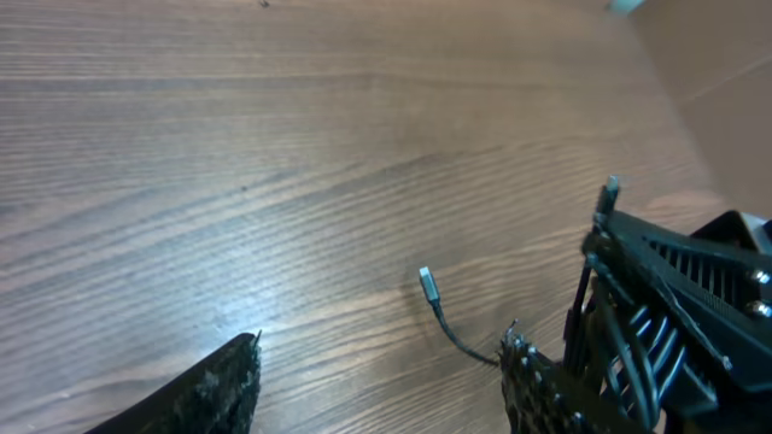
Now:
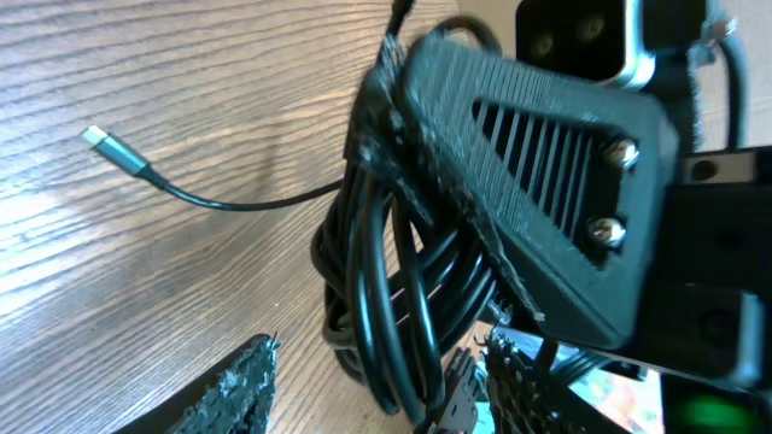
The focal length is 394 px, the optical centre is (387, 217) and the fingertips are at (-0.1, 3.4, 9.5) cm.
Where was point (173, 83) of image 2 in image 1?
[454, 226]
